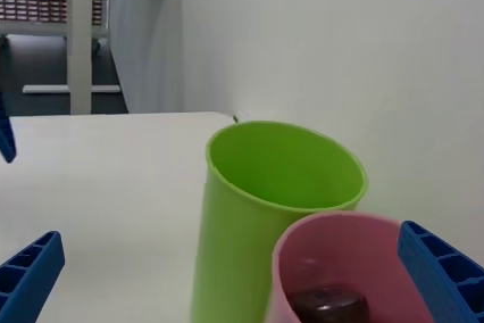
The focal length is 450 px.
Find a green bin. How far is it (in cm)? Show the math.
Pixel: (255, 184)
Opposite edges: (192, 310), (310, 131)
Size in pixels = sqrt((310 - 192)**2 + (310 - 131)**2) = 214 px
Real size ~ 24.7 cm
Depth = focal length * real size / size in pixels = 450 * 24.7 / 214 = 51.9 cm
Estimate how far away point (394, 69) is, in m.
0.544
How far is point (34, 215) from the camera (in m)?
0.643
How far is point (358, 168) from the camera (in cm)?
46.6
